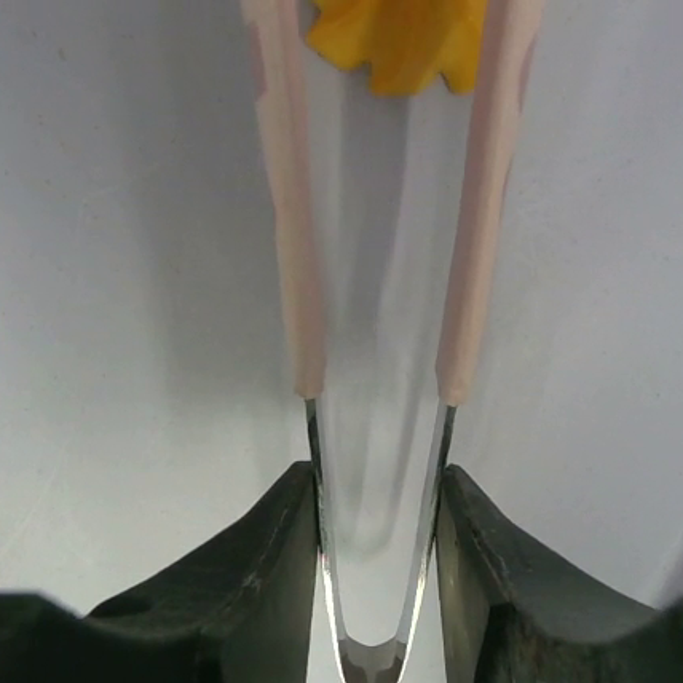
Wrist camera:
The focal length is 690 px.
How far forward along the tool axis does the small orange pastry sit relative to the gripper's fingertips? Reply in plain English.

Along the tool axis, the small orange pastry sits beyond the tool tip by 4.3 cm.

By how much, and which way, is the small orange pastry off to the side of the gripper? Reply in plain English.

The arm's lateral step to align the jaws with the small orange pastry is 0.7 cm to the right.

